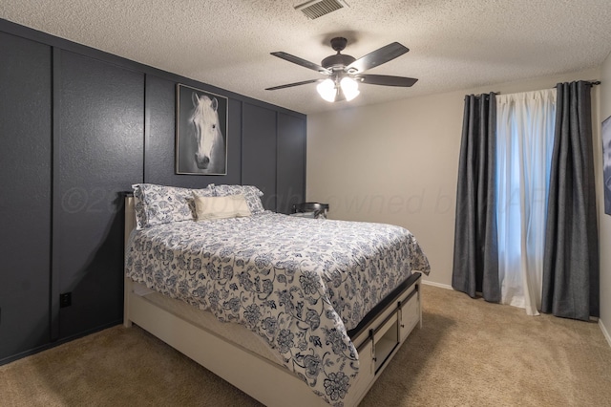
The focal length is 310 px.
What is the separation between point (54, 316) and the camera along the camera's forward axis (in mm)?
2371

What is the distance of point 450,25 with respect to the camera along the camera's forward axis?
2.14m

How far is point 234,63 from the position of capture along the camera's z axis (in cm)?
285

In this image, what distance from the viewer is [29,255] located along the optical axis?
225 centimetres

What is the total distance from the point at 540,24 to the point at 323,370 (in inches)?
102

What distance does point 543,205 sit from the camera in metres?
3.08

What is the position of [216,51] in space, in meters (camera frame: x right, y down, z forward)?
(-0.75, -1.28, 2.59)

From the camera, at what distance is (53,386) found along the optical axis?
1.90 meters

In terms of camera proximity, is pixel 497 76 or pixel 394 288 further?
pixel 497 76

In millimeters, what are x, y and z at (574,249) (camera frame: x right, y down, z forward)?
(2506, 432, 2875)

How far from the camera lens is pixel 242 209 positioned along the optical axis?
320 cm

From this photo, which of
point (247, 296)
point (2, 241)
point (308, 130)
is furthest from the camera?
point (308, 130)

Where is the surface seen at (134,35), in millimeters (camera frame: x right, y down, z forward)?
(-1294, -1265, 2328)

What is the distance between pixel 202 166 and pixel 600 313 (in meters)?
4.07

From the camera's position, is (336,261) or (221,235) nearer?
(336,261)

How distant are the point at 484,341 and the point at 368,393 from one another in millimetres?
1203

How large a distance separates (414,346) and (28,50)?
358cm

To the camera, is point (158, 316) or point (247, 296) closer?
point (247, 296)

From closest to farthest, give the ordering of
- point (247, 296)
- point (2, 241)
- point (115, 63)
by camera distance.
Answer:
point (247, 296) → point (2, 241) → point (115, 63)

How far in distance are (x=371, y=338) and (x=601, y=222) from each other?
2.52 meters

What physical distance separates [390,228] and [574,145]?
6.34 ft

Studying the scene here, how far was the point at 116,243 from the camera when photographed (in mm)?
2729

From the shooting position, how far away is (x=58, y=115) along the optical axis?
2.35 metres
